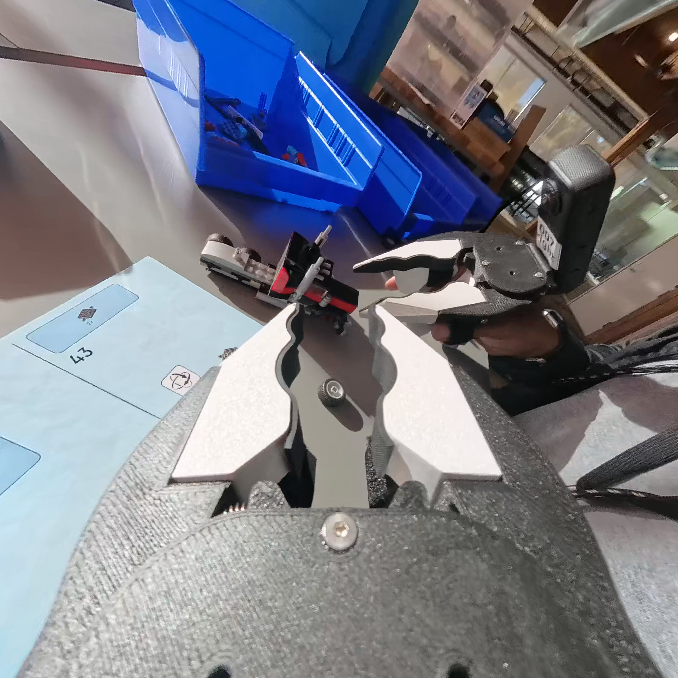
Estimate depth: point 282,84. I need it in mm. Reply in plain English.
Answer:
Point 282,84 sits 458 mm from the camera.
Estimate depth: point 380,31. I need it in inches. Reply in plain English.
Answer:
The distance from the camera to point 380,31 is 18.3 in.
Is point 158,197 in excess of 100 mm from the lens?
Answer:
yes
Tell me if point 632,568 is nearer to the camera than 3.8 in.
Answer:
no
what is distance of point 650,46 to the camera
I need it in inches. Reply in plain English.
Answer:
The estimated depth of point 650,46 from the camera is 175.1 in.
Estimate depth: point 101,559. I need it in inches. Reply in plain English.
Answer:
Point 101,559 sits 2.0 in from the camera.
